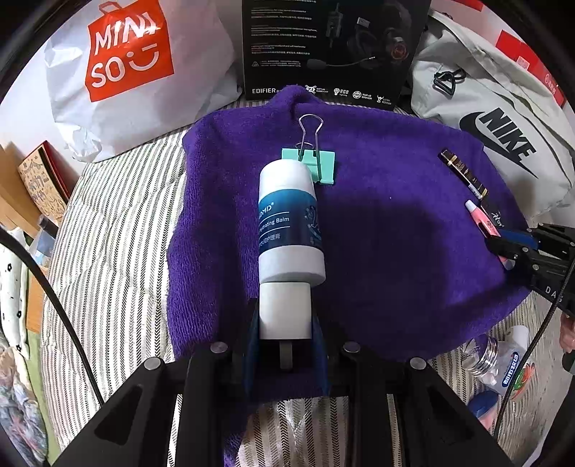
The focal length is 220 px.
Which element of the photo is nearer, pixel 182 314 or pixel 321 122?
pixel 182 314

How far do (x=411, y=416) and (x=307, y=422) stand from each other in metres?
0.083

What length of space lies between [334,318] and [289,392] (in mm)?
55

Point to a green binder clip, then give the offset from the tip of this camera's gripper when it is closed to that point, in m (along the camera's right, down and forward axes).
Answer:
(316,163), offset (0.025, -0.100, 0.029)

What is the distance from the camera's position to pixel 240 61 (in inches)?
7.39

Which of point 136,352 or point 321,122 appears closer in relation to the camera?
point 136,352

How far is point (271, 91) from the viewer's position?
0.727 feet

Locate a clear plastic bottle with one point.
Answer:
(500, 356)

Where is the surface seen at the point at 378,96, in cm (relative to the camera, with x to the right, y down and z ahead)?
(12.8, -20.9, 22.7)

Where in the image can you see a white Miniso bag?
(126, 79)

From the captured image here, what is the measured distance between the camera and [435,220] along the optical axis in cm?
16.1

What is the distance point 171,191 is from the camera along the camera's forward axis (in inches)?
6.70

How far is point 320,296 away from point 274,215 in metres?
0.056

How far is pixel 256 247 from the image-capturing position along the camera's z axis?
145mm

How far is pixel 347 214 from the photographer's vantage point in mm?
157

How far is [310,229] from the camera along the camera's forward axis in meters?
0.115

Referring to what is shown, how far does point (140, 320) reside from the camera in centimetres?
12.5

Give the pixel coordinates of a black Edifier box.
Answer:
(331,47)

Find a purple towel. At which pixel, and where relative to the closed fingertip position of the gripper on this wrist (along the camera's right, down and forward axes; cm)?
(395, 223), offset (8.8, -5.5, 2.6)

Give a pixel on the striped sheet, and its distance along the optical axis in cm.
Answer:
(108, 252), 14.5 cm

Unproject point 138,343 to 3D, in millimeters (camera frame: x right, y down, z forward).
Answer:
(-100, 65, 118)

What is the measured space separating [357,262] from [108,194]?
0.240 metres
